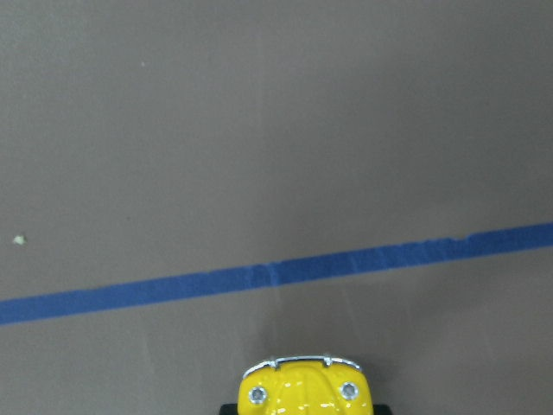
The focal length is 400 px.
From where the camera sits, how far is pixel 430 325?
0.563 feet

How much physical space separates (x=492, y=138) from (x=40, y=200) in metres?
0.191

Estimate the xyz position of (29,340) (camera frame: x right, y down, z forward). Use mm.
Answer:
(-105, 56, 170)

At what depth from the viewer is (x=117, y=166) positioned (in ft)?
0.548

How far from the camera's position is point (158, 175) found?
0.167 meters

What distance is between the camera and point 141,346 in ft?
0.559

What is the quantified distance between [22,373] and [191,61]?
15.0cm

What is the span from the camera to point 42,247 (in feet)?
0.551

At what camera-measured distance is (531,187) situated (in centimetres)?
17.0

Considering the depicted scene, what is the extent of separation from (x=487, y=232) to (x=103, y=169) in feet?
0.539

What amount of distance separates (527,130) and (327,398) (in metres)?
0.136

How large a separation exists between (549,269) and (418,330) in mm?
62

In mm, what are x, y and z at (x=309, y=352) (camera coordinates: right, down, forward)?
(14, 61, 172)

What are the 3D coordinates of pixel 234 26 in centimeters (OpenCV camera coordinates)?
(-1.7, -7.5, 16.5)

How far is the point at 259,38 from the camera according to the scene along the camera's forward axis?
0.543ft

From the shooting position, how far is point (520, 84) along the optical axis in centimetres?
16.8

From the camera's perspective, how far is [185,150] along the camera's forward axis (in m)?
0.167

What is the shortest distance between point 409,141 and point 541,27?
0.073 meters
